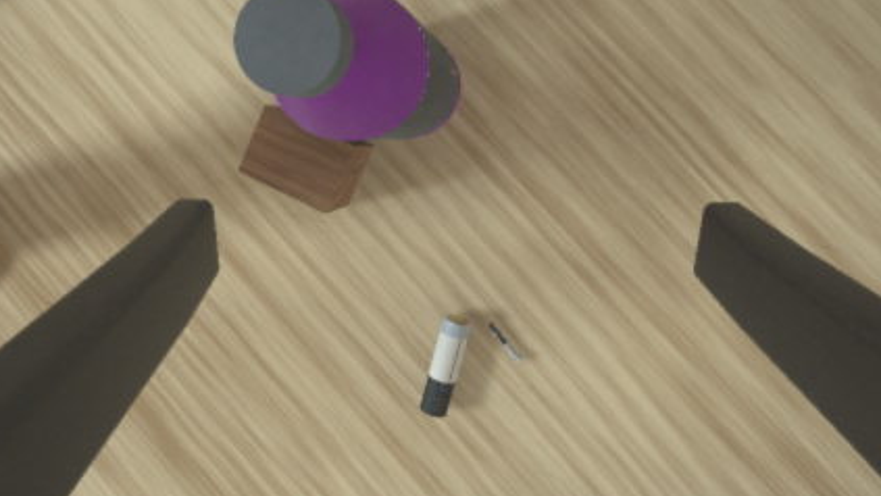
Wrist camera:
- Gripper-view vertical move to the bottle at (319, 48): up
- required lateral move for the bolt: right
- Image up/down needed from the gripper axis for the battery: down
